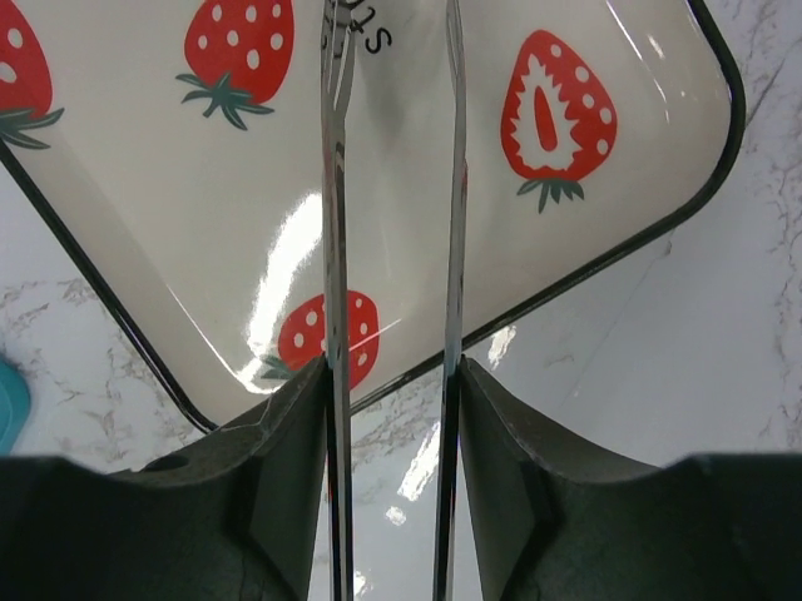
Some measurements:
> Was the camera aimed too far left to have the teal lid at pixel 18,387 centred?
No
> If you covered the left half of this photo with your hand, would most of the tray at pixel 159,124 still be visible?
No
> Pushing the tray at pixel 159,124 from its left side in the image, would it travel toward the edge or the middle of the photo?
The middle
